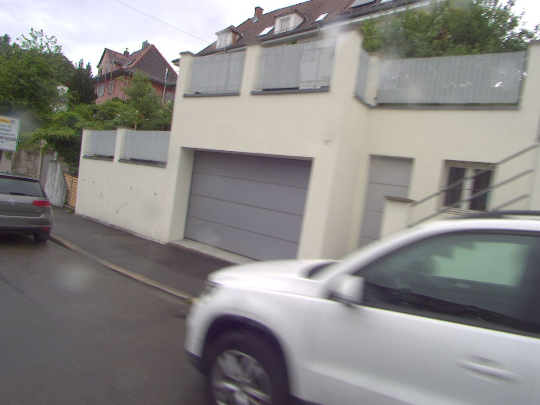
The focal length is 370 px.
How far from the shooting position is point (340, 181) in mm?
6770

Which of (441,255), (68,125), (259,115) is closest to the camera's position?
(441,255)

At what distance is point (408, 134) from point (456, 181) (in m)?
1.23

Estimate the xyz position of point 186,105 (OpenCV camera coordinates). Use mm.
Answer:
(-2055, -2321, 9318)

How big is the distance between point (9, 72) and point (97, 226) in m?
28.3

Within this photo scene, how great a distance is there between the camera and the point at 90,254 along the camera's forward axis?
299 inches

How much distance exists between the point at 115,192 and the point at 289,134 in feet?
21.9

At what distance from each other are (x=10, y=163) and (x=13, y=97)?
8149mm

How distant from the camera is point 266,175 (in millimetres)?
8127

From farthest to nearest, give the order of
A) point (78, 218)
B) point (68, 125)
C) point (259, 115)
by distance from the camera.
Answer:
point (68, 125) > point (78, 218) > point (259, 115)

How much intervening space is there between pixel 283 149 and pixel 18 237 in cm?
603

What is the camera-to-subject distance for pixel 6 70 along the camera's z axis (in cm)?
2949

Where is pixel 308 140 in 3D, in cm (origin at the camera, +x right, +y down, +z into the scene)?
(75, -114, 695)

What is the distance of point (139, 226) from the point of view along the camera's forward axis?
10450 mm

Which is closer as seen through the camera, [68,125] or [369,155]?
[369,155]

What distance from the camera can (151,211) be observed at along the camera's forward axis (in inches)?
397

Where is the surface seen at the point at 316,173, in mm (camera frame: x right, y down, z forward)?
(871, -523, 6747)

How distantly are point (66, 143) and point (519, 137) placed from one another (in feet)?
60.6

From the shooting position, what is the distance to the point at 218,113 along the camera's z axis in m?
8.60

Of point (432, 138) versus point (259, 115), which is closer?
point (432, 138)

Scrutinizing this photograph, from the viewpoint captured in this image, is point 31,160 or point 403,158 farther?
point 31,160

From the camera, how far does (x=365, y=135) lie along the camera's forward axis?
291 inches

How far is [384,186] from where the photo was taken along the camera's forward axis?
7347mm
